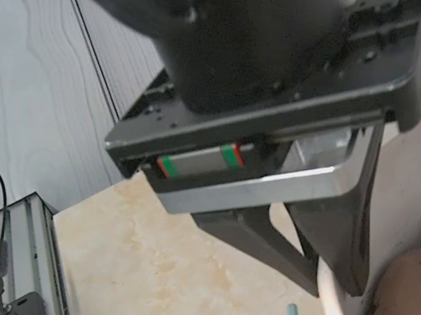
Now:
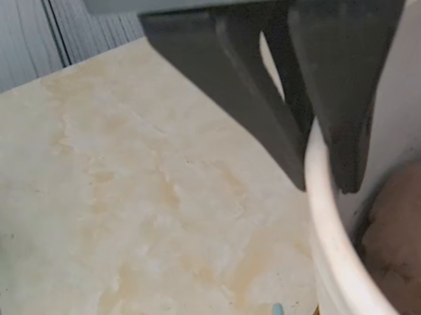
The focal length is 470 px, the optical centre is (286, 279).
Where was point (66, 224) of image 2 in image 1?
[138, 309]
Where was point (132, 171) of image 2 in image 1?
[190, 260]
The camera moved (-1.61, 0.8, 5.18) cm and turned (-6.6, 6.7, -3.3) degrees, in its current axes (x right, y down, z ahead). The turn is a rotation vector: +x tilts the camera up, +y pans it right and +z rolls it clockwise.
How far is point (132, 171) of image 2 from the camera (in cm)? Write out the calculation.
Same point in image 1: (190, 260)
Lens distortion: small, but non-square pixels can throw off triangulation
Depth by eye ≈ 41.1 cm
